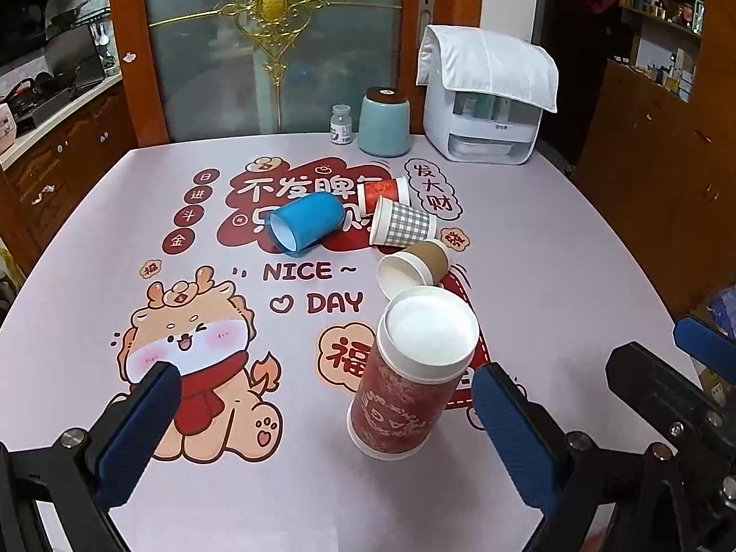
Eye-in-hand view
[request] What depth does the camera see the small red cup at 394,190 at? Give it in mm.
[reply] It's about 511 millimetres away.
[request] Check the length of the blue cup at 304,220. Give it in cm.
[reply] Maybe 11.3 centimetres.
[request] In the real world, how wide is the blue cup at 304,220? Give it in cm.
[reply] 6.6 centimetres wide.
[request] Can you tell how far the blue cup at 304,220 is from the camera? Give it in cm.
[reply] The camera is 47.2 centimetres from the blue cup at 304,220.
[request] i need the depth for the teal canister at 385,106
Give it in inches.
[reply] 25.0 inches.
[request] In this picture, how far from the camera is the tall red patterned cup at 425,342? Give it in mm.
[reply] About 199 millimetres.
